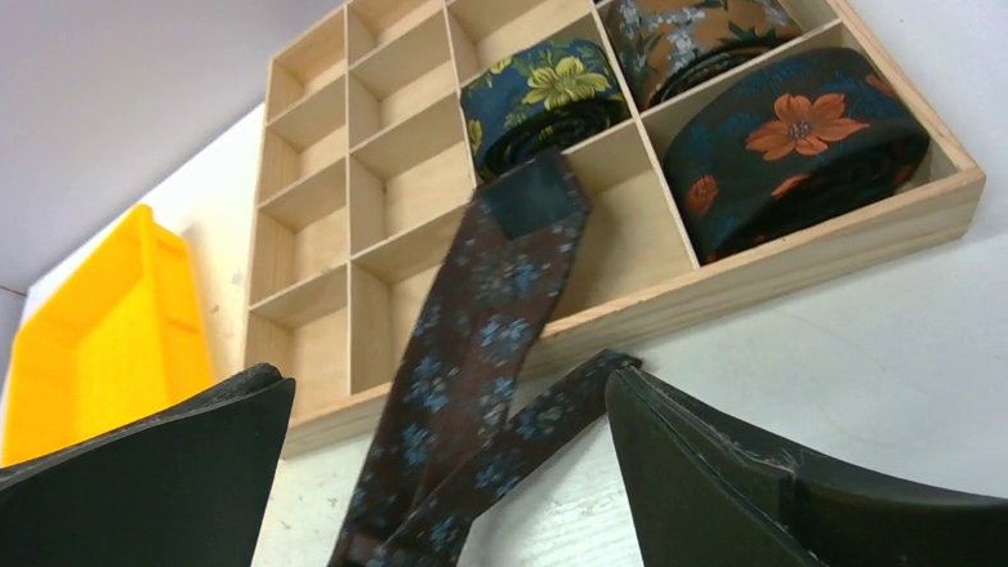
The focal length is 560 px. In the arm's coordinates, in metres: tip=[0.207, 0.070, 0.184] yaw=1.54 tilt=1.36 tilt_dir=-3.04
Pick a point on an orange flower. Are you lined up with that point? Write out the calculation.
Orange flower: at (808, 125)
Going straight down, the gripper lands at: (635, 475)
Error right in the image ≈ 0.115 m
Error up in the image ≈ 0.136 m
Image right, in the arm's axes = (cos(yaw), sin(yaw)) = (cos(1.54), sin(1.54)) = (0.031, 1.000)
Image up, in the arm's axes = (-sin(yaw), cos(yaw)) = (-1.000, 0.031)
Move = error right * image right + error up * image up = 0.115 * (0.031, 1.000) + 0.136 * (-1.000, 0.031) = (-0.132, 0.119) m
New position = tip + move = (0.207, 0.070) + (-0.132, 0.119) = (0.075, 0.189) m
Length of the move = sqrt((-0.132)^2 + 0.119^2) = 0.178 m
Lined up (within 0.02 m)? 0.178 >= 0.02, so no
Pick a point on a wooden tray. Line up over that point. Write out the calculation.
Wooden tray: at (368, 179)
Going straight down, the gripper lands at: (635, 475)
Error right in the image ≈ -0.186 m
Error up in the image ≈ 0.257 m
Image right, in the arm's axes = (cos(yaw), sin(yaw)) = (cos(1.54), sin(1.54)) = (0.031, 1.000)
Image up, in the arm's axes = (-sin(yaw), cos(yaw)) = (-1.000, 0.031)
Move = error right * image right + error up * image up = -0.186 * (0.031, 1.000) + 0.257 * (-1.000, 0.031) = (-0.263, -0.178) m
New position = tip + move = (0.207, 0.070) + (-0.263, -0.178) = (-0.056, -0.108) m
Length of the move = sqrt((-0.263)^2 + (-0.178)^2) = 0.318 m
Lined up to begin with (within 0.02 m)? 0.318 >= 0.02, so no
